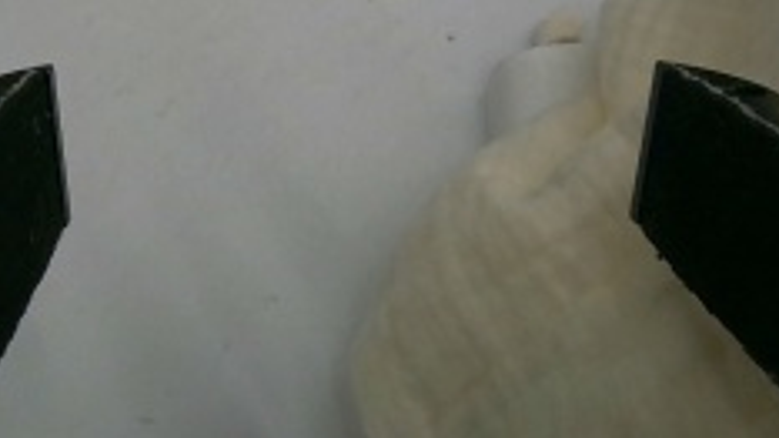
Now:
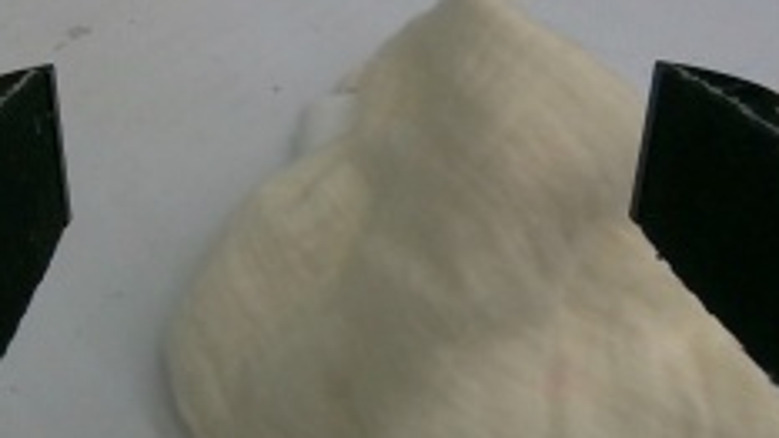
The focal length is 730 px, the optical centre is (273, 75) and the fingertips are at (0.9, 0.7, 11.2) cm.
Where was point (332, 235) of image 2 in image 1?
[600, 238]
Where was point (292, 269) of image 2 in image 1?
[543, 284]
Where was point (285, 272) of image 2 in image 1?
[533, 289]
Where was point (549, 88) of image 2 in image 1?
out of view
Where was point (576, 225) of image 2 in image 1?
out of view
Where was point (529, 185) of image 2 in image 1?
out of view
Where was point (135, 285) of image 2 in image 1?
[297, 288]
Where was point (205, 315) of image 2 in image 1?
[413, 343]
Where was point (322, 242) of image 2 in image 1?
[586, 248]
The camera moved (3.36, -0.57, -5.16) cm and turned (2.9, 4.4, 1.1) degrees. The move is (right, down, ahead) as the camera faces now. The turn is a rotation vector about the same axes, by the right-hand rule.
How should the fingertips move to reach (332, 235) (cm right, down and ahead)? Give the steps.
In image 1: (600, 238)
Lens distortion: small
Without the rotation = (600, 238) rotated by (-2.9, -4.4, -1.1) degrees = (542, 266)
Parallax in x = 542 - 332 = 210 px
Pixels from centre = 542 - 273 = 269 px
Depth = (focal length * move right - pixels from centre * move ahead) / parallax = (730 * 3.36 - 269 * (-5.16)) / 210 = (2452.8 - (-1388.04)) / 210 = 3840.84 / 210 = 18.3 cm
Right of the camera = (x - centre x) * depth / focal length = (332 - 273) * 18.3 / 730 = 1.5 cm
Down from the camera = (y - centre y) * depth / focal length = (235 - 75) * 18.3 / 730 = 4.0 cm
Offset = (right, down, depth) - fingertips = (1.5, 4.0, 18.3) - (0.9, 0.7, 11.2) = (0.6, 3.3, 7.1) cm
Between the fingers? no
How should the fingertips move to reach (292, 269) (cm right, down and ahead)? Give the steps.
In image 1: (543, 284)
Lens distortion: small
Without the rotation = (543, 284) rotated by (-2.9, -4.4, -1.1) degrees = (489, 314)
Parallax in x = 489 - 292 = 197 px
Pixels from centre = 489 - 273 = 216 px
Depth = (focal length * move right - pixels from centre * move ahead) / parallax = (730 * 3.36 - 216 * (-5.16)) / 197 = (2452.8 - (-1114.56)) / 197 = 3567.36 / 197 = 18.1 cm
Right of the camera = (x - centre x) * depth / focal length = (292 - 273) * 18.1 / 730 = 0.5 cm
Down from the camera = (y - centre y) * depth / focal length = (269 - 75) * 18.1 / 730 = 4.8 cm
Offset = (right, down, depth) - fingertips = (0.5, 4.8, 18.1) - (0.9, 0.7, 11.2) = (-0.4, 4.1, 6.9) cm
Between the fingers? no
